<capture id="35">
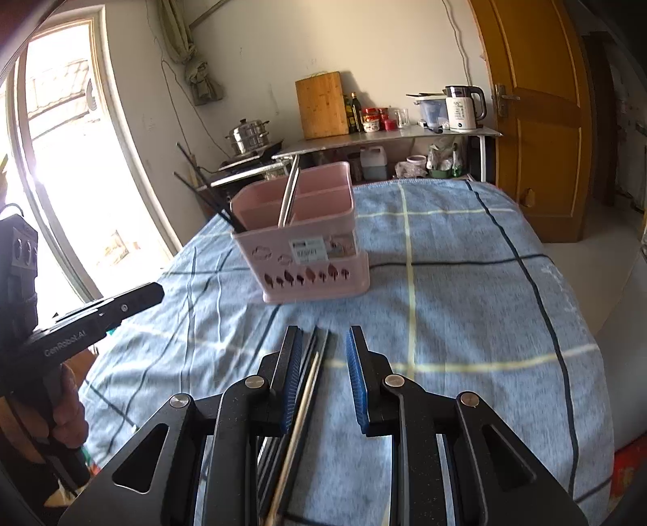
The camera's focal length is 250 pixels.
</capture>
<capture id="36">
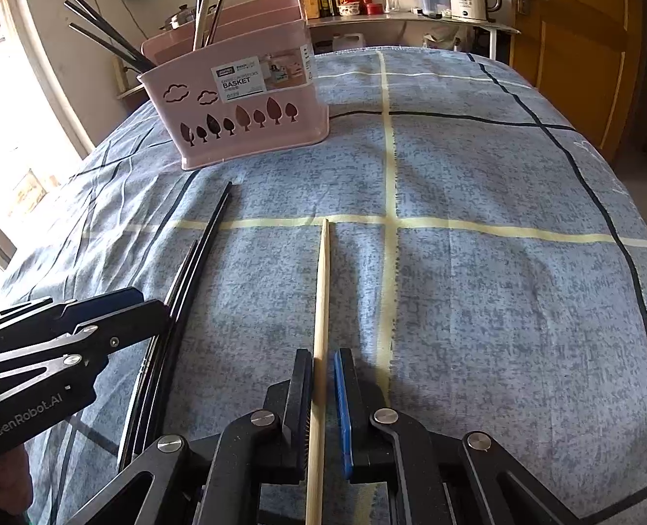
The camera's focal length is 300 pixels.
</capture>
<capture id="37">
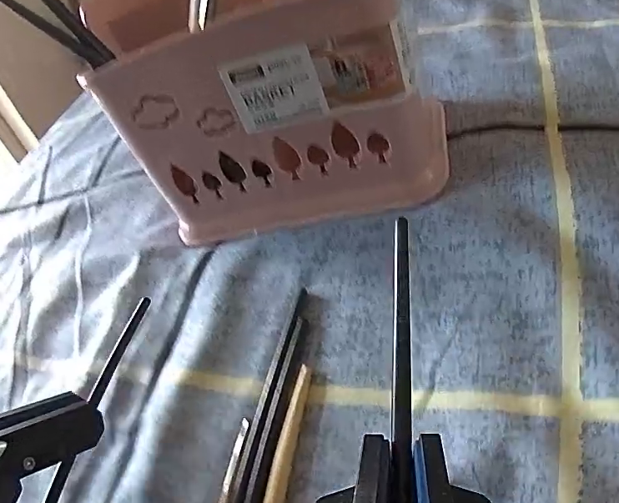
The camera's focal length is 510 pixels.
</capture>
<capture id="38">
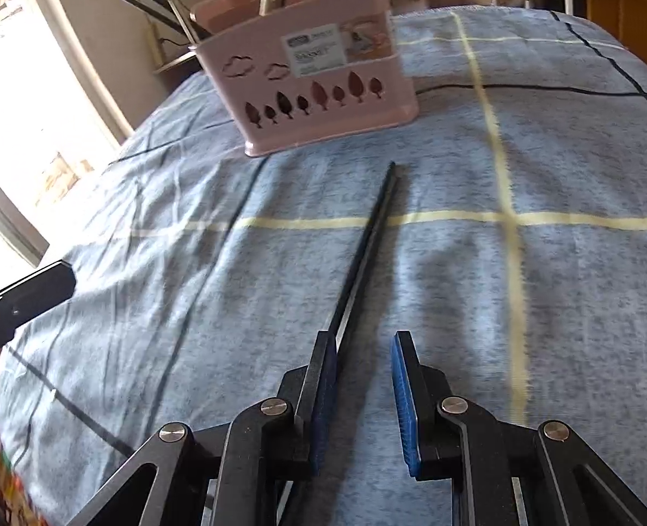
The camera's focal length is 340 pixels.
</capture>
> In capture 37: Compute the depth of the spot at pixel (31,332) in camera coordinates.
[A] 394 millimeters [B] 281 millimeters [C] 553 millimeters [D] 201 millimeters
[B] 281 millimeters
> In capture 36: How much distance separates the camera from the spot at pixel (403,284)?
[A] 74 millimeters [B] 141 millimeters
[B] 141 millimeters
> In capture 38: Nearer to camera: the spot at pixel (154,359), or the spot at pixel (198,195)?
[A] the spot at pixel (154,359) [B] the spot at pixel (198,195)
[A] the spot at pixel (154,359)
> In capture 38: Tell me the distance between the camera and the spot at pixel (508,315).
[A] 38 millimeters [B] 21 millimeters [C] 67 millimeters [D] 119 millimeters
[D] 119 millimeters
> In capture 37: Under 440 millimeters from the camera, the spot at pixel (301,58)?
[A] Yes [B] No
[A] Yes
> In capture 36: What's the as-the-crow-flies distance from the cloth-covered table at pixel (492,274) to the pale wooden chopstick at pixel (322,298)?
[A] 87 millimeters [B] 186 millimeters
[A] 87 millimeters
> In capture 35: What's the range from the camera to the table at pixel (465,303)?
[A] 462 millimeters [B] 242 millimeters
[B] 242 millimeters
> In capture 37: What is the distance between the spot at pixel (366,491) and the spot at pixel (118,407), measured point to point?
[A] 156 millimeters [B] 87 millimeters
[A] 156 millimeters
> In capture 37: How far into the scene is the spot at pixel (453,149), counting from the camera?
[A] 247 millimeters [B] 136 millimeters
[A] 247 millimeters
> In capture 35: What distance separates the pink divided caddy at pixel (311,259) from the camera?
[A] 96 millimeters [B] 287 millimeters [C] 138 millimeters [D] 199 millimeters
[B] 287 millimeters
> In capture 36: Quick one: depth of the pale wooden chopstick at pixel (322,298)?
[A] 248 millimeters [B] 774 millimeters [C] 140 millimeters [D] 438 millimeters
[C] 140 millimeters
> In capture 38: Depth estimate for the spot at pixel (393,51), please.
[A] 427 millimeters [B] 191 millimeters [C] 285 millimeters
[B] 191 millimeters
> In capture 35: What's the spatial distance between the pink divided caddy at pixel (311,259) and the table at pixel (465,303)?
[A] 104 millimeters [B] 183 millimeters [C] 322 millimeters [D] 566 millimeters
[B] 183 millimeters
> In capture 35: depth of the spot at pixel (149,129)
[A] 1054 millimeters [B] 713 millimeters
[A] 1054 millimeters
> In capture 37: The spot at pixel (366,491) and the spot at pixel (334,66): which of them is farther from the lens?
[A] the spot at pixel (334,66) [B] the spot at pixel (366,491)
[A] the spot at pixel (334,66)
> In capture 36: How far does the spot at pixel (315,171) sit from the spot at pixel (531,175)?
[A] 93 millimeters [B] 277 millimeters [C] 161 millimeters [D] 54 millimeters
[C] 161 millimeters
